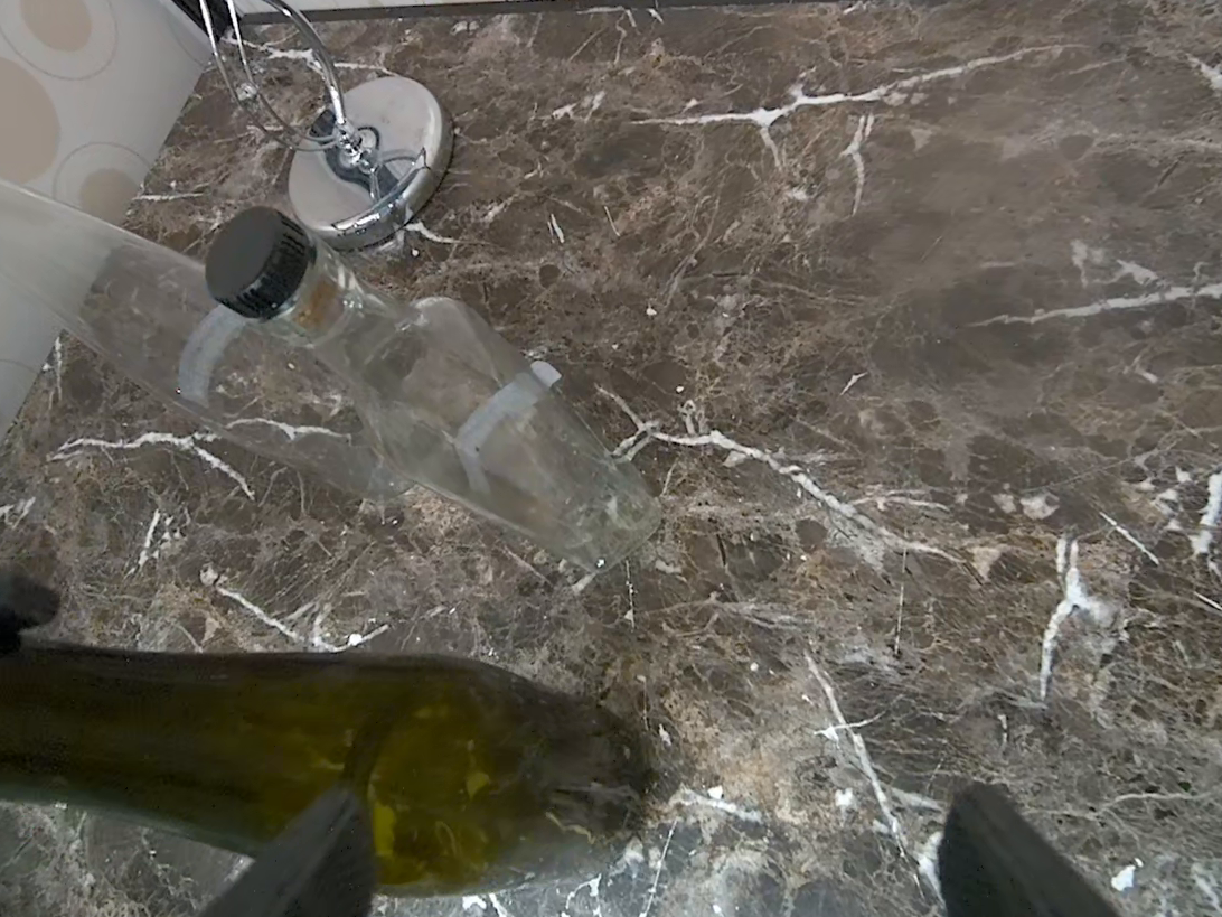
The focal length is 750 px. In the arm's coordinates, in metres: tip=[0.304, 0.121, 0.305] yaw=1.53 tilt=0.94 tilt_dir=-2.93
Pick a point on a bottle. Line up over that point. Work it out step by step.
Bottle: pixel (469, 426)
Spot straight below the gripper: (865, 796)
Gap right in the image ≈ -0.110 m
Gap up in the image ≈ 0.113 m
Image right, in the arm's axes = (cos(yaw), sin(yaw)) = (cos(1.53), sin(1.53)) = (0.041, 0.999)
Image up, in the arm's axes = (-sin(yaw), cos(yaw)) = (-0.999, 0.041)
Move = gap right × image right + gap up × image up = -0.110 × (0.041, 0.999) + 0.113 × (-0.999, 0.041) = (-0.117, -0.105) m
Goal = tip + move = (0.304, 0.121) + (-0.117, -0.105) = (0.187, 0.016) m
Length of the move = √((-0.117)² + (-0.105)²) = 0.157 m
Lined up already (within 0.02 m)? 0.157 ≥ 0.02, so no
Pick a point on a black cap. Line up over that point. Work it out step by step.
Black cap: pixel (260, 258)
Spot straight below the gripper: (865, 796)
Gap right in the image ≈ -0.121 m
Gap up in the image ≈ 0.123 m
Image right, in the arm's axes = (cos(yaw), sin(yaw)) = (cos(1.53), sin(1.53)) = (0.041, 0.999)
Image up, in the arm's axes = (-sin(yaw), cos(yaw)) = (-0.999, 0.041)
Move = gap right × image right + gap up × image up = -0.121 × (0.041, 0.999) + 0.123 × (-0.999, 0.041) = (-0.128, -0.116) m
Goal = tip + move = (0.304, 0.121) + (-0.128, -0.116) = (0.176, 0.005) m
Length of the move = √((-0.128)² + (-0.116)²) = 0.173 m
Lined up already (within 0.02 m)? 0.173 ≥ 0.02, so no
